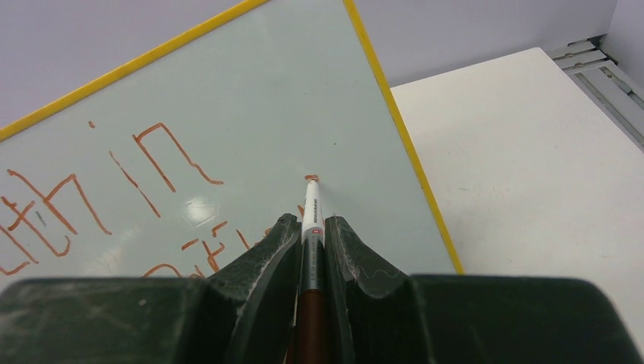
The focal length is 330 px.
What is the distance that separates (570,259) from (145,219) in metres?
0.355

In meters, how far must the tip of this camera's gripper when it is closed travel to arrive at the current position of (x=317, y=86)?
0.104

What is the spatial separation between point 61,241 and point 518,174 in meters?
0.426

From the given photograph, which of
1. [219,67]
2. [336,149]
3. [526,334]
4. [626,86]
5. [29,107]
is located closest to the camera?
[526,334]

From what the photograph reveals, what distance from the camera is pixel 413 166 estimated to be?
9.57 inches

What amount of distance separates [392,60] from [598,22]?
29.1cm

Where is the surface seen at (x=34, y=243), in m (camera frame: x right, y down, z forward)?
(-0.190, 0.042, 0.217)

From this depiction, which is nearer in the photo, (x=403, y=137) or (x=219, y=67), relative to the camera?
(x=219, y=67)

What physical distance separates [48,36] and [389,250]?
1.946ft

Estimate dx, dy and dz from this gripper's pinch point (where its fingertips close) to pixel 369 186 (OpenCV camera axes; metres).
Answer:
(0.040, -0.014, 0.094)

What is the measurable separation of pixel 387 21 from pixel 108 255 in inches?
17.59

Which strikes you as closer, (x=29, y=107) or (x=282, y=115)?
(x=282, y=115)

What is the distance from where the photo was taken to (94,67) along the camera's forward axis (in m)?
0.534

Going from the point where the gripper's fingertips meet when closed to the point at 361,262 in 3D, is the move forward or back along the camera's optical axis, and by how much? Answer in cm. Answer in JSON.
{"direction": "back", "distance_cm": 6.1}

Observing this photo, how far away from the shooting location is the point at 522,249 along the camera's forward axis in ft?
1.026

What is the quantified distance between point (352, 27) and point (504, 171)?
267 millimetres

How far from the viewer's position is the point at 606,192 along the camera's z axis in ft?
1.052

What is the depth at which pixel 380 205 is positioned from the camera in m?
0.249

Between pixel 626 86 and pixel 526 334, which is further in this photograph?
pixel 626 86

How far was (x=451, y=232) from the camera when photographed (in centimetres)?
34.9

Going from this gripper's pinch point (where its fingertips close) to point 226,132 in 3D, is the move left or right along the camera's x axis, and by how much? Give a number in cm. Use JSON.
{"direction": "left", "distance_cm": 5.8}

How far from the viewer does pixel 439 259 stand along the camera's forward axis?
0.272 meters

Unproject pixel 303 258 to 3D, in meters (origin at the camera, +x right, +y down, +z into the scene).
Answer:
(-0.005, 0.026, 0.112)

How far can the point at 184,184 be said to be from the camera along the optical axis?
0.221 meters

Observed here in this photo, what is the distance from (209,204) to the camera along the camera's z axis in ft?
0.749

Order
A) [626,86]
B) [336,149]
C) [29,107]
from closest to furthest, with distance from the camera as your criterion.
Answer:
[336,149], [626,86], [29,107]

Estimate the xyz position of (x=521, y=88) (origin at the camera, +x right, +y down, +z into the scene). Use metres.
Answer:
(0.276, -0.128, 0.446)
